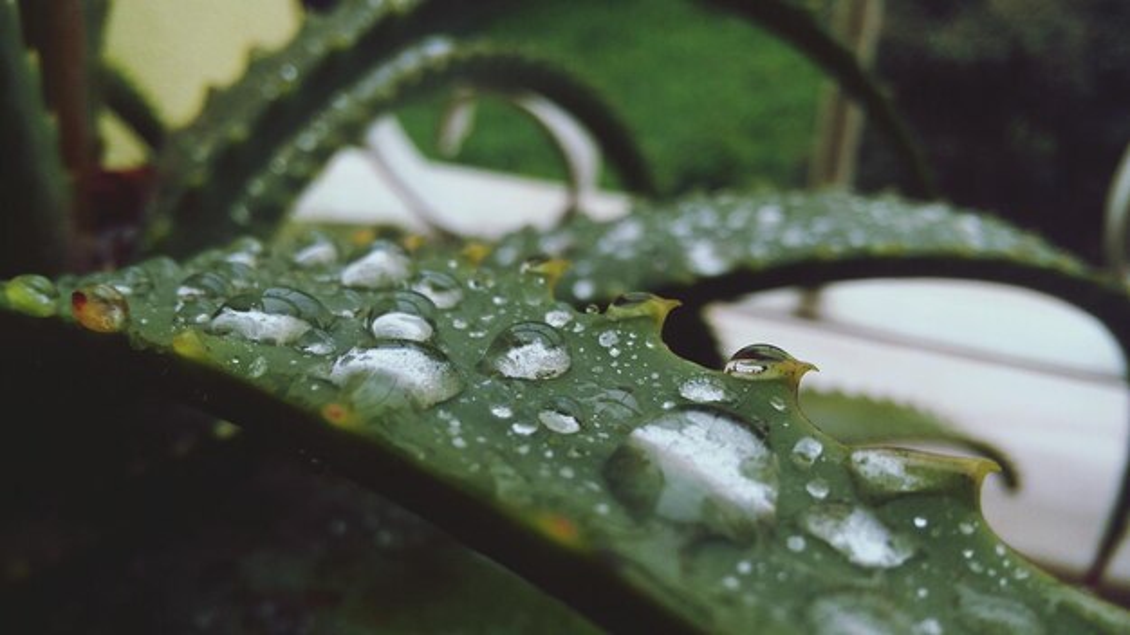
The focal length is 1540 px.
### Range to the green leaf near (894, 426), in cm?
The camera is 20.1 cm from the green leaf near (894, 426).

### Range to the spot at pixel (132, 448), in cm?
The camera is 15.8 cm from the spot at pixel (132, 448).

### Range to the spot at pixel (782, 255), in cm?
The camera is 16.6 cm from the spot at pixel (782, 255).

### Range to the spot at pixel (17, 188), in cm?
The camera is 16.4 cm from the spot at pixel (17, 188).

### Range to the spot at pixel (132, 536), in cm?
The camera is 16.6 cm from the spot at pixel (132, 536).

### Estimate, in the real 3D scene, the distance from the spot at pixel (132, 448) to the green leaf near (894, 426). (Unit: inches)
About 3.8 in.

